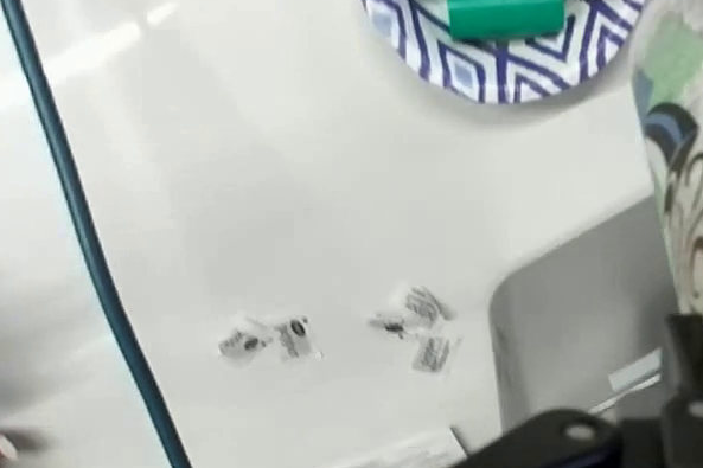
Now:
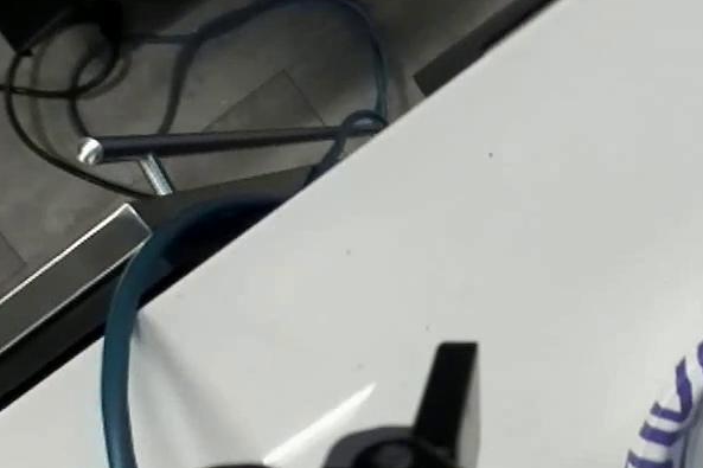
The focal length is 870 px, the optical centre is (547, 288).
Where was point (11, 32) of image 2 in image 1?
out of view
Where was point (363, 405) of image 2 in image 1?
out of view
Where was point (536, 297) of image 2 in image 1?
out of view
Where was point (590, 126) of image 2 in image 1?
out of view
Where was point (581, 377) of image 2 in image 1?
out of view
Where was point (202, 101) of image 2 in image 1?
out of view
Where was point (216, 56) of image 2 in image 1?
out of view
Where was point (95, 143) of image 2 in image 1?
out of view
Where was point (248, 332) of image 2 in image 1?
out of view
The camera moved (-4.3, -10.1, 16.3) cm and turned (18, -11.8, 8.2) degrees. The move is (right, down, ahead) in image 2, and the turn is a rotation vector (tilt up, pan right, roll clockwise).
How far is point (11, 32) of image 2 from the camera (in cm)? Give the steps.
Same point in image 1: out of view, so can't triangulate
Depth ≈ 103.0 cm
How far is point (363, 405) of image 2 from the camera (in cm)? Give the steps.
Same point in image 1: out of view, so can't triangulate
Depth ≈ 32.6 cm
